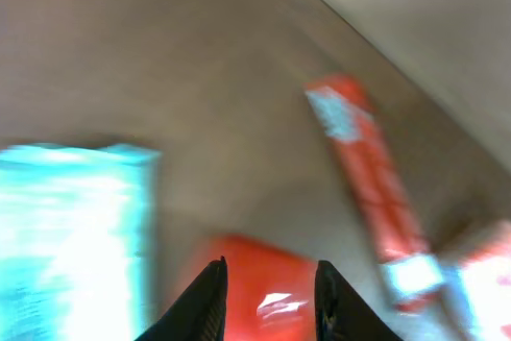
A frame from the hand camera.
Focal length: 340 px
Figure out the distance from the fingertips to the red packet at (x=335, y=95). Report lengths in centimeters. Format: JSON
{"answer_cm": 16.8}
